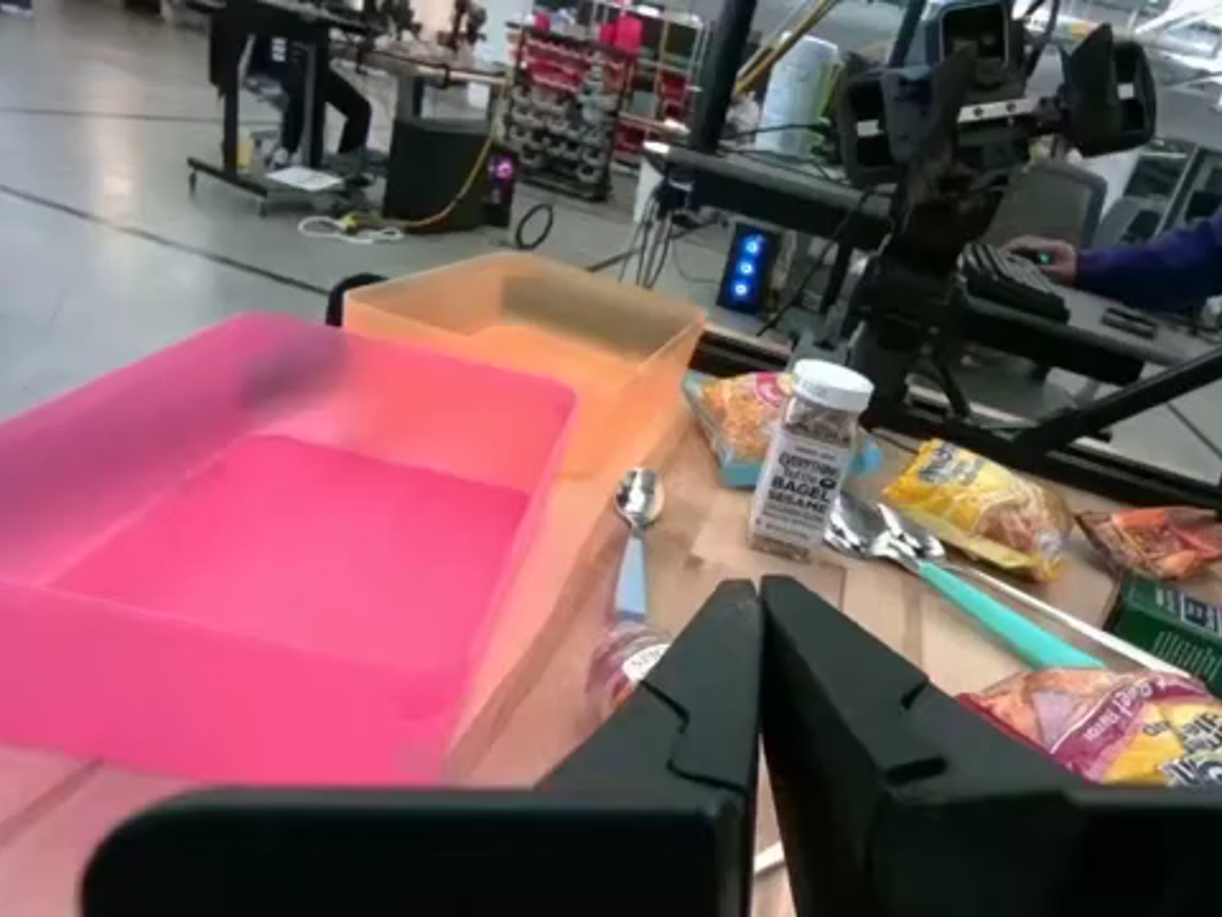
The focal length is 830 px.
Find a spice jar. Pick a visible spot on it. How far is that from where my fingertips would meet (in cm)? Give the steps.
Where the fingertips would meet: pixel (758, 610), depth ~ 11.0 cm
Spice jar: pixel (818, 431), depth ~ 44.7 cm
Ahead = object depth - fingertip depth = 44.7 - 11.0 = 33.7 cm
Right of the fingertips ~ 6.4 cm
Down from the fingertips ~ -3.8 cm
Distance = sqrt(ahead**2 + right**2 + down**2) = sqrt(33.7**2 + 6.4**2 + (-3.8)**2) = 34.5 cm
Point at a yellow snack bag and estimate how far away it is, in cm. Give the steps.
Pixel: (994, 513)
Edges: (905, 472), (1062, 545)
Size in pixels = sqrt((1062 - 905)**2 + (545 - 472)**2) = 173 px
True size ~ 10.7 cm
Depth = focal length * true size / size in pixels = 830 * 10.7 / 173 = 51.3 cm
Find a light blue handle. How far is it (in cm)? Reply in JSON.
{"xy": [1045, 650], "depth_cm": 42.7}
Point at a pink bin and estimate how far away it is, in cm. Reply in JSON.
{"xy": [184, 574], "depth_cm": 34.2}
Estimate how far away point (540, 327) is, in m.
0.747
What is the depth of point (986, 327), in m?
1.169
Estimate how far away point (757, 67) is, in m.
1.405
